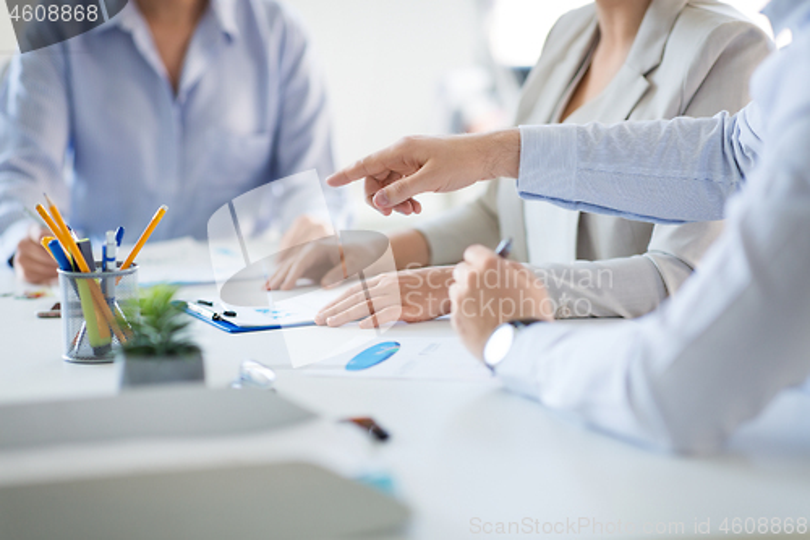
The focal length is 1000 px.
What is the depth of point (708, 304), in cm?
82.7
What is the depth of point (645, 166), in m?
1.255
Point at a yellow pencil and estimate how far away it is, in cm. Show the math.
Pixel: (67, 235)
Edges: (46, 195), (86, 271)
Span in pixels = √((86 - 46)² + (271 - 195)²) = 86 px
Physical span ≈ 10.0 cm
Depth = focal length × physical span / span in pixels = 1000 × 10.0 / 86 = 116.3 cm
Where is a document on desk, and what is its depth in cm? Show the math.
Pixel: (412, 362)
Edges: (302, 368), (478, 360)
Span in pixels = √((478 - 302)² + (368 - 360)²) = 176 px
Physical span ≈ 19.8 cm
Depth = focal length × physical span / span in pixels = 1000 × 19.8 / 176 = 112.5 cm
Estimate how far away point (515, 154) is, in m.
1.276
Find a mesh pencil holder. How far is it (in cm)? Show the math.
Pixel: (96, 313)
Edges: (78, 362), (115, 270)
Span in pixels = √((115 - 78)² + (362 - 270)²) = 99 px
Physical span ≈ 11.5 cm
Depth = focal length × physical span / span in pixels = 1000 × 11.5 / 99 = 116.2 cm
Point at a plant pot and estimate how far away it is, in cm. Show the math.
Pixel: (161, 368)
Edges: (120, 370), (204, 368)
Span in pixels = √((204 - 120)² + (370 - 368)²) = 84 px
Physical span ≈ 8.1 cm
Depth = focal length × physical span / span in pixels = 1000 × 8.1 / 84 = 96.4 cm
